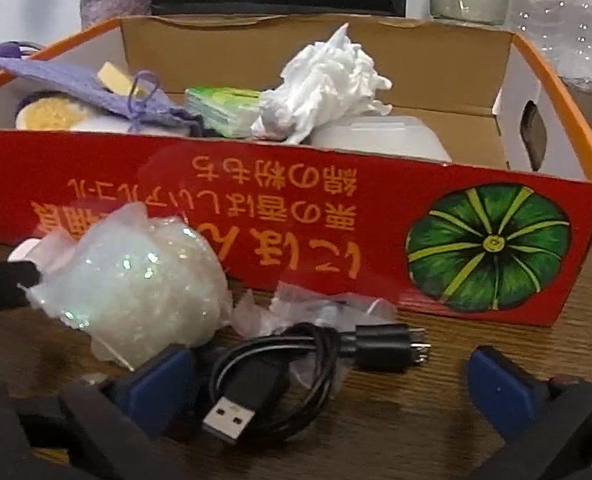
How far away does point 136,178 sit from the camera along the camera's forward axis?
18.9 cm

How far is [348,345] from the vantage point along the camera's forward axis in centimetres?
16.2

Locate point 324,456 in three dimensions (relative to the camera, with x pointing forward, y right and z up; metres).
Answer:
(0.150, 0.008, -0.069)

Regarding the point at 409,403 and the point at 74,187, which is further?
the point at 74,187

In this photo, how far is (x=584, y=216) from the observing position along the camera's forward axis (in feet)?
0.500

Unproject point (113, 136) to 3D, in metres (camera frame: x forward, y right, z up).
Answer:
(0.179, -0.069, 0.039)

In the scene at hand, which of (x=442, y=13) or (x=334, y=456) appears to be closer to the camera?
(x=334, y=456)

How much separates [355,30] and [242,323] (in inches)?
10.13

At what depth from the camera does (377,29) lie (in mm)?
345

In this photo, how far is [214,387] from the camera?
155 mm

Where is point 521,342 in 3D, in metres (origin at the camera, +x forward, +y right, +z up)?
(0.184, 0.090, -0.041)

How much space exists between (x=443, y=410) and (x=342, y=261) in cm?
6.7

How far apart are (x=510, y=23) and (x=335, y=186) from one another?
1.295 feet

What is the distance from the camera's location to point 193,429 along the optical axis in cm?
15.7

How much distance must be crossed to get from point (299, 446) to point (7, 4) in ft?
2.828

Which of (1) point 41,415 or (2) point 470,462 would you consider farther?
(2) point 470,462

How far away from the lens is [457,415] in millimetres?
159

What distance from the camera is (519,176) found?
150 mm

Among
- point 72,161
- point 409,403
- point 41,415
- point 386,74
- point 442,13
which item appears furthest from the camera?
point 442,13

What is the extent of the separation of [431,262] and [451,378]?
4.4 centimetres

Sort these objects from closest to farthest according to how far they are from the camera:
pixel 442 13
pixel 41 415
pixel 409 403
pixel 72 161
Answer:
1. pixel 41 415
2. pixel 409 403
3. pixel 72 161
4. pixel 442 13

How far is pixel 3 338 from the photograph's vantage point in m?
0.192

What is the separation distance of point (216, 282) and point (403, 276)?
7.0 cm
